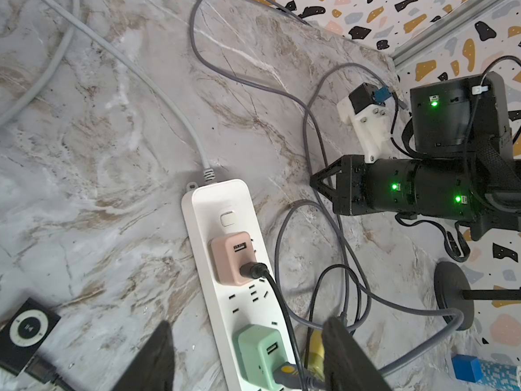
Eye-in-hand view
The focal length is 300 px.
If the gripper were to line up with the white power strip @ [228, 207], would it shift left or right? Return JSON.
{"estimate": "left"}
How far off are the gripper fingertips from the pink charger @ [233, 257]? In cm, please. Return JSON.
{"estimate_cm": 16.4}
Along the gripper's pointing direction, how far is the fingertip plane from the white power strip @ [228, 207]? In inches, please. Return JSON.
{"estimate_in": 8.1}
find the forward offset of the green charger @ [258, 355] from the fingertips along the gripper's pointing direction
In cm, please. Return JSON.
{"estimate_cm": 9.6}
